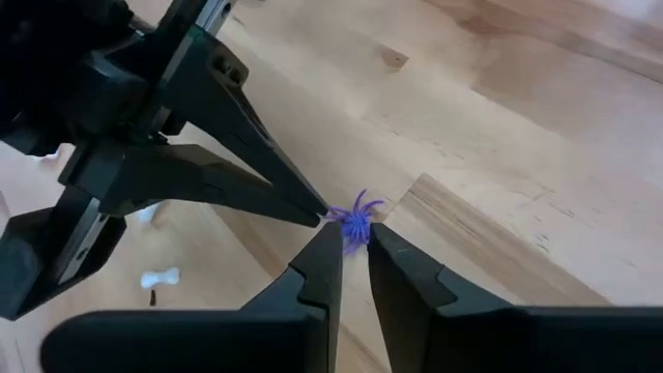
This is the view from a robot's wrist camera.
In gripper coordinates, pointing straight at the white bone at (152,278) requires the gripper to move down.
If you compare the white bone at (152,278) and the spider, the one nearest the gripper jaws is the spider.
